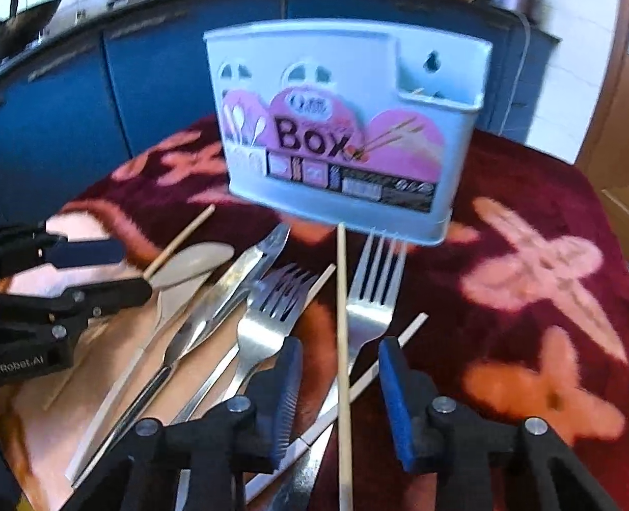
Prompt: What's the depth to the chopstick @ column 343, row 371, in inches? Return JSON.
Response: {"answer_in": 5.2}

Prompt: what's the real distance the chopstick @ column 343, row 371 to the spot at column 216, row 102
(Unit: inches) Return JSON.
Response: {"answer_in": 8.2}

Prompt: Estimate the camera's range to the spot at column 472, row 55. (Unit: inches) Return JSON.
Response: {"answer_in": 6.1}

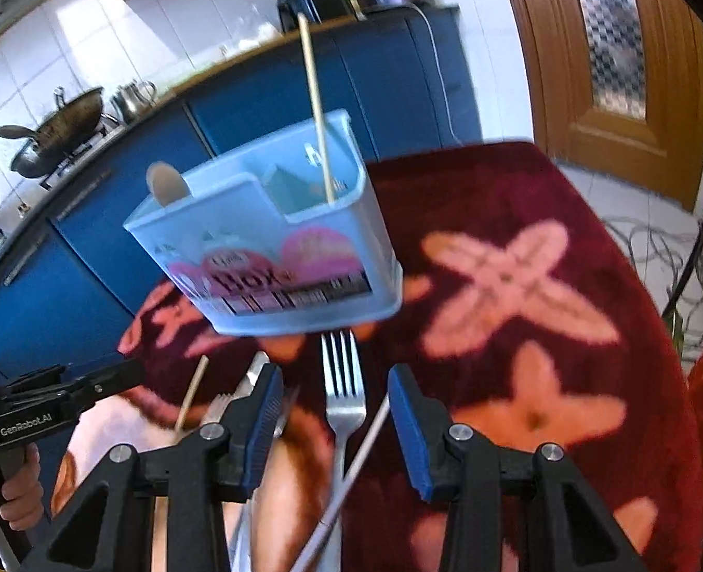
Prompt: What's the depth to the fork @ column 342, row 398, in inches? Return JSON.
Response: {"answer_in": 7.6}

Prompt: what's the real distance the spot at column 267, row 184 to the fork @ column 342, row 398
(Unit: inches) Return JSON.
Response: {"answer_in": 6.1}

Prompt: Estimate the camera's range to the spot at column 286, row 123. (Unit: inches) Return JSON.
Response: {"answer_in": 28.4}

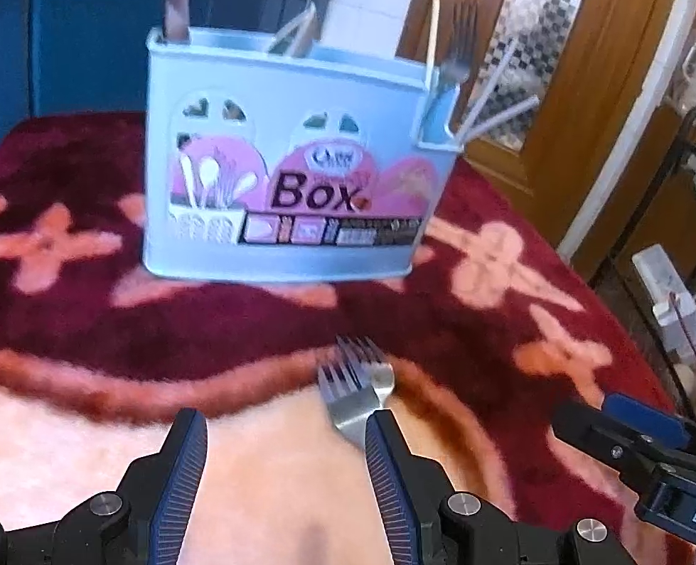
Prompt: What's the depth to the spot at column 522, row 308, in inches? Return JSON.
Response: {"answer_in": 12.7}

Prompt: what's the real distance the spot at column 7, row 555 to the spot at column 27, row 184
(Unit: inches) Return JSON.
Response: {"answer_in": 13.2}

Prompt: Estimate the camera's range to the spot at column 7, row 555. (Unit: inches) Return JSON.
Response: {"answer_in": 2.0}

